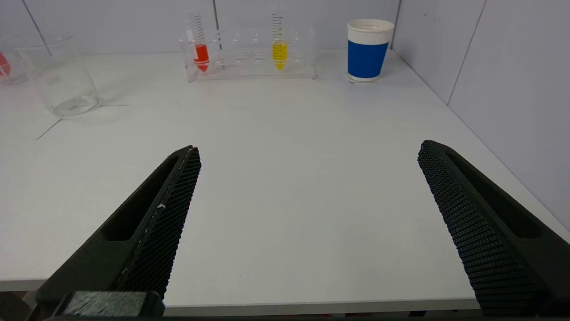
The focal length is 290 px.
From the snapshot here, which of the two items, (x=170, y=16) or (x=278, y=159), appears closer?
(x=278, y=159)

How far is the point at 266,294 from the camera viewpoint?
21.8 cm

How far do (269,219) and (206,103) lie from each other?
10.44 inches

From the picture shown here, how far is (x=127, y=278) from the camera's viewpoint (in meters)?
0.067

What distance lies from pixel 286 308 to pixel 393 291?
0.270 feet

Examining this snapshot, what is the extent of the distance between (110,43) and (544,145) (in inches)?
31.60

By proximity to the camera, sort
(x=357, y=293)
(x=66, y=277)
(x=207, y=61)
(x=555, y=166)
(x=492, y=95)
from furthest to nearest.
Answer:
1. (x=207, y=61)
2. (x=492, y=95)
3. (x=555, y=166)
4. (x=357, y=293)
5. (x=66, y=277)

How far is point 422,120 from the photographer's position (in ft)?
1.363

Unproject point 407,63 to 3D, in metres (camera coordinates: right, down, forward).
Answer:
(0.247, -0.205, 0.591)

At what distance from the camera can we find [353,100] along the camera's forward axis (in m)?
0.466

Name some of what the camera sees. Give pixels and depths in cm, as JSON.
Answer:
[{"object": "yellow tube", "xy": [279, 53], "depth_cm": 52.0}, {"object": "red tube", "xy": [201, 56], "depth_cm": 52.1}]

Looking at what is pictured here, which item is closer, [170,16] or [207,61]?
[207,61]

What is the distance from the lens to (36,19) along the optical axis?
62.7cm

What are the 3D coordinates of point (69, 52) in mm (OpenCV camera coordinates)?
(-305, -156, 402)

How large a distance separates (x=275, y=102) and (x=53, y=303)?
42.7 cm

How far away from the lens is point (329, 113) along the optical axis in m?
0.435

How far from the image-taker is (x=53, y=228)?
0.885 feet

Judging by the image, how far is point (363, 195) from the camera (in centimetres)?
30.0
